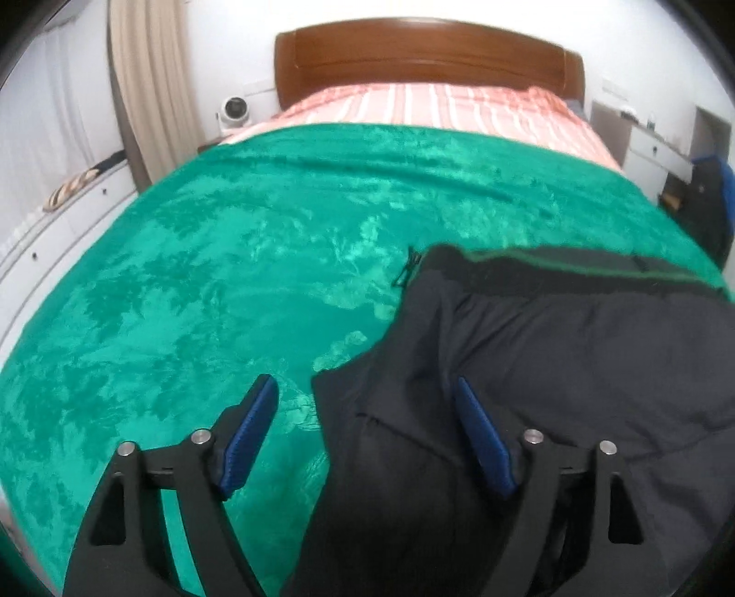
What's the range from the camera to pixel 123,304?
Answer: about 0.27 m
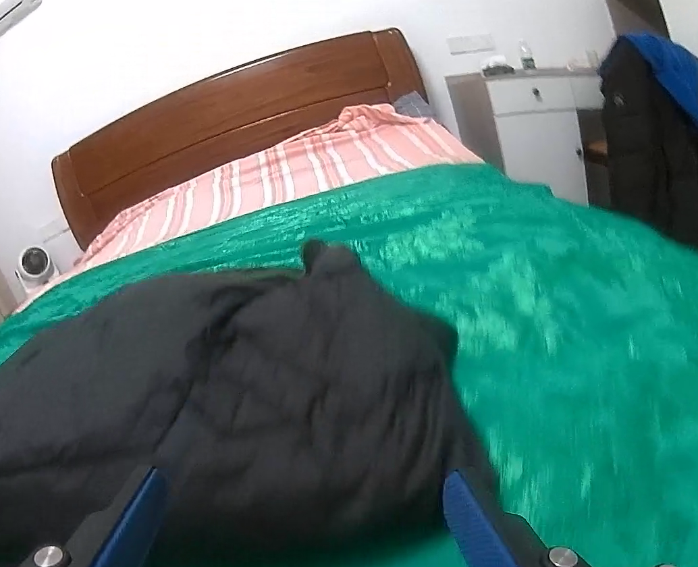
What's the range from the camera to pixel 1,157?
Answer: about 1.83 m
